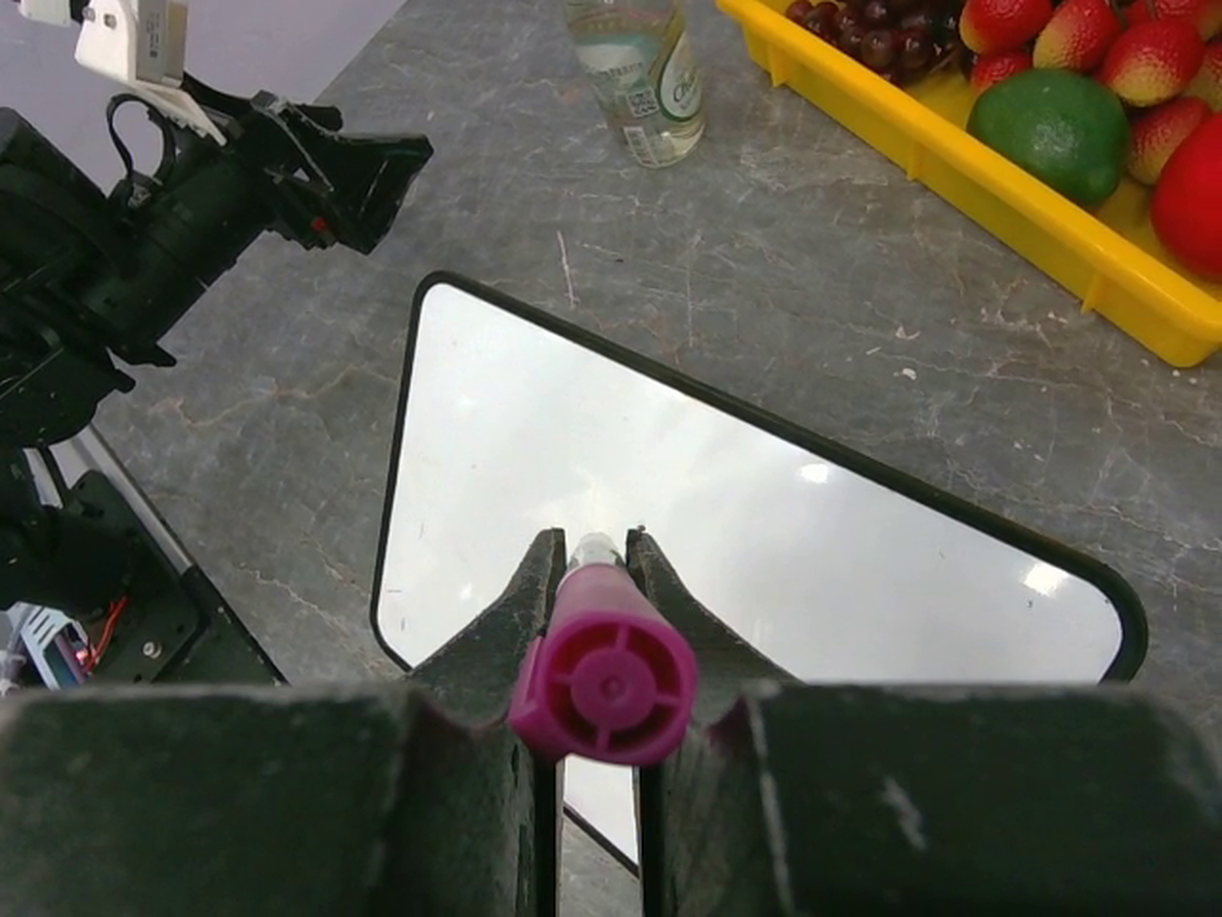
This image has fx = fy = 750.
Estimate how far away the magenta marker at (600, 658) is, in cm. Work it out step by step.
Actual span ≈ 1.5 cm
Edges: (547, 633), (694, 702)
Span in the image = √((694 - 547)² + (702 - 633)²) = 162 px
Depth = focal length · actual span / span in the image = 750 · 1.5 / 162 = 6.9 cm
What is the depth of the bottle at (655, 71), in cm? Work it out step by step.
Actual span ≈ 6.2 cm
Edges: (594, 89), (693, 61)
Span in the image = √((693 - 594)² + (89 - 61)²) = 103 px
Depth = focal length · actual span / span in the image = 750 · 6.2 / 103 = 45.1 cm
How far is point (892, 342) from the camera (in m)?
0.399
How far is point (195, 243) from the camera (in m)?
0.393
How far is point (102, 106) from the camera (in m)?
0.633
